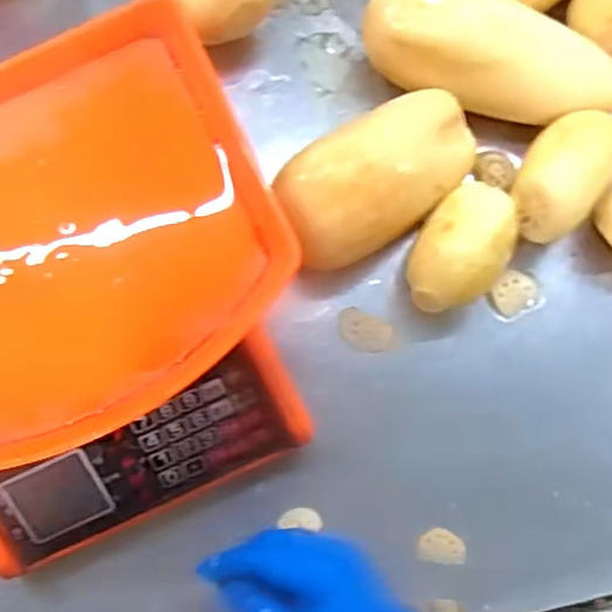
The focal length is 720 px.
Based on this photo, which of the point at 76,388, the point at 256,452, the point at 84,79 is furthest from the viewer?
the point at 256,452

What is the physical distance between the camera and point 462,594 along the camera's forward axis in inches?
19.06

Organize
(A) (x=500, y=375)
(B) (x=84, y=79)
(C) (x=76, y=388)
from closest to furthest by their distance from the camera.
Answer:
(C) (x=76, y=388) → (B) (x=84, y=79) → (A) (x=500, y=375)

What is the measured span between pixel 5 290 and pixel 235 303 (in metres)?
0.14

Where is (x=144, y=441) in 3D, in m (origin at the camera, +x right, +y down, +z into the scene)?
(-0.105, 0.088, 0.444)

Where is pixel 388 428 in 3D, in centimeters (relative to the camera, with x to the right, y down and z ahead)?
(5.7, 9.0, 51.8)

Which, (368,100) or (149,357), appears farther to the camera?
(368,100)

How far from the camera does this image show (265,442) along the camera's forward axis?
47.6 cm

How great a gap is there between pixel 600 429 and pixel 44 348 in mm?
385

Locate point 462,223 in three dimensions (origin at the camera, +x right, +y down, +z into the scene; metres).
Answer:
(0.100, -0.051, 0.506)

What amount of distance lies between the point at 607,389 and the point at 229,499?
278mm

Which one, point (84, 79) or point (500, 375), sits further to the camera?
point (500, 375)

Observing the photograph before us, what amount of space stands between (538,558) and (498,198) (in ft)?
0.81

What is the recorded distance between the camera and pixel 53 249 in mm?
410

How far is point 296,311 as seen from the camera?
528mm

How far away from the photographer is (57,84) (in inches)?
17.01

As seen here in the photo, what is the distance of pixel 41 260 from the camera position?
16.04 inches

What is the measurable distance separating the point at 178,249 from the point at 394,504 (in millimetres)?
235

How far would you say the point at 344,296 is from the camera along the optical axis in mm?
536

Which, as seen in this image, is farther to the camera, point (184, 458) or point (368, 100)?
point (368, 100)

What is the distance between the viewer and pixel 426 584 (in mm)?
486

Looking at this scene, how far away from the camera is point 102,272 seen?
408mm

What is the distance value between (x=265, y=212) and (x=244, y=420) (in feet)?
0.45
